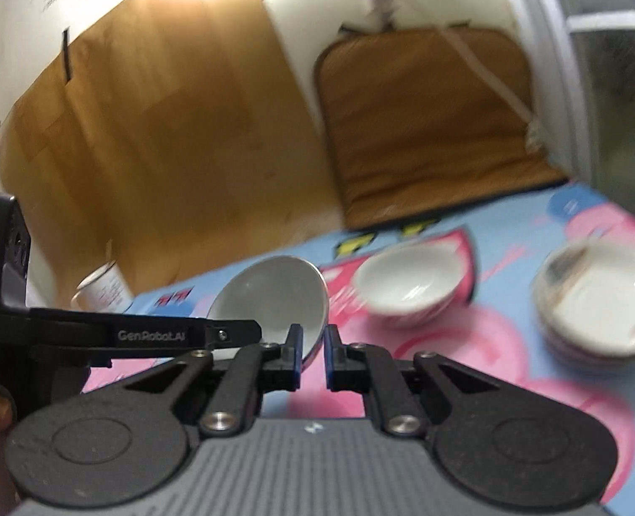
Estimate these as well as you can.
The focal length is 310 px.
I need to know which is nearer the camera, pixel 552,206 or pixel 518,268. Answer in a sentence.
In this photo, of pixel 552,206 and pixel 518,268, the one closer to the camera is pixel 518,268.
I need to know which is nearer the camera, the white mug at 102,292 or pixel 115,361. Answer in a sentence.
In this photo, of the white mug at 102,292 and pixel 115,361, the one closer to the camera is pixel 115,361.
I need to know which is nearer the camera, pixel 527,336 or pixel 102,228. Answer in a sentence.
In this photo, of pixel 527,336 and pixel 102,228, the one closer to the camera is pixel 527,336.
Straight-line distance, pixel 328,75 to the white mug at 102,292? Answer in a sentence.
The Euclidean distance from pixel 328,75 to the white mug at 102,292 measures 20.5 inches.
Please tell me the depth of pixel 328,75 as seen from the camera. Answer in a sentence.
The distance between the camera and pixel 328,75 comes out to 16.0 inches.
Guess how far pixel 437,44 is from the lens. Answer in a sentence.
From the lens, pixel 437,44 is about 14.5 inches away.
